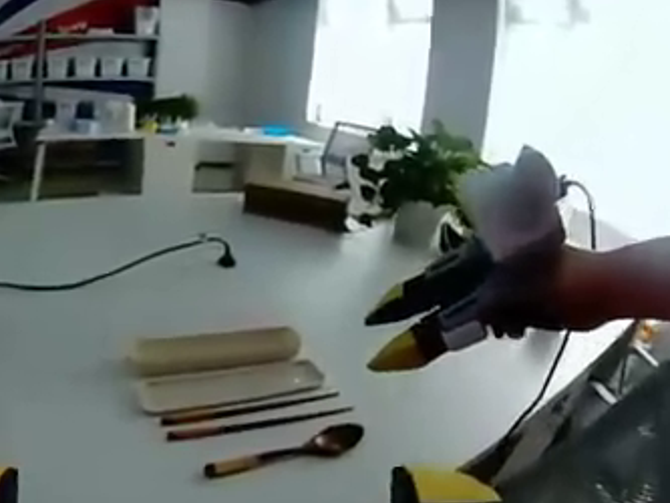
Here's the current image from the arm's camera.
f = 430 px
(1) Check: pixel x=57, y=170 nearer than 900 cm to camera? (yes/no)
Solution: Yes.
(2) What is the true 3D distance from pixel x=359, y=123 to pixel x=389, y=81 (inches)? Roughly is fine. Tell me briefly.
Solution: Pixel x=389, y=81 lies at a distance from pixel x=359, y=123 of about 25 in.
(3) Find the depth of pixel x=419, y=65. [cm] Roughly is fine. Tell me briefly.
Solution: The z-distance from the camera to pixel x=419, y=65 is 391 cm.
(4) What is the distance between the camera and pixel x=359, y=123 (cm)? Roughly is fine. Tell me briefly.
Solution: From the lens, pixel x=359, y=123 is about 469 cm away.
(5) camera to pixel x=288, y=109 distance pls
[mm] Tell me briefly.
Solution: From where the picture was taken, pixel x=288, y=109 is about 5813 mm away.
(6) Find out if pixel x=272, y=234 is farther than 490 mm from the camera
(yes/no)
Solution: Yes.
